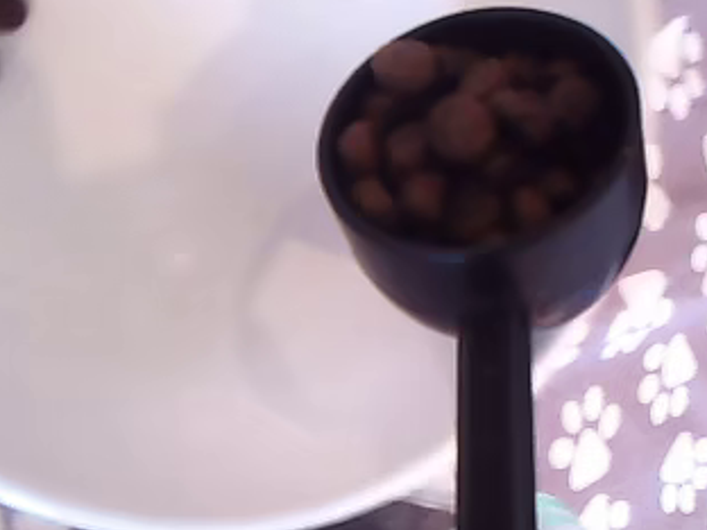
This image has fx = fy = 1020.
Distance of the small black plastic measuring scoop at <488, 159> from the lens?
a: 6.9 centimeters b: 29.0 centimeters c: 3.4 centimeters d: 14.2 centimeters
d
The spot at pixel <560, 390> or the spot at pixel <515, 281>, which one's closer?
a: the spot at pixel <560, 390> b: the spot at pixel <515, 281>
b
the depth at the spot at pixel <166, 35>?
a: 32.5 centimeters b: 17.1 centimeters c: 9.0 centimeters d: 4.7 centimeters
b
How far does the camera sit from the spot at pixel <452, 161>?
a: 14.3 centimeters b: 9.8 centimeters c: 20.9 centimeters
a
